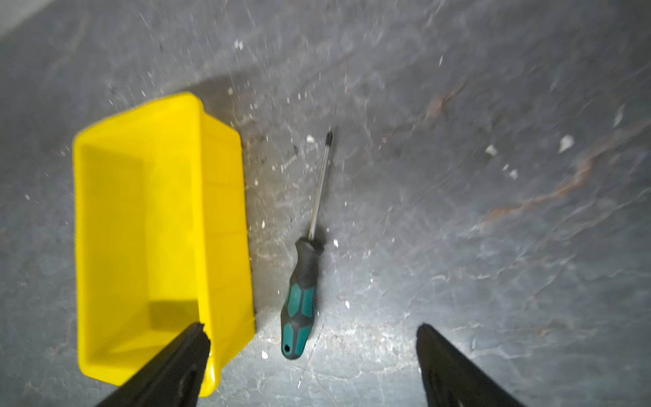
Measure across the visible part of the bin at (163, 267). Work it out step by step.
True size ≈ 18.2 cm
Edge pixels: (75, 247), (247, 243)
Size in pixels = √((247 - 75)² + (247 - 243)²) = 172 px
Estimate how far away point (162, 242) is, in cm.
30.1
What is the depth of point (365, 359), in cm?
22.0
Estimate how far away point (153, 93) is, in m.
0.322
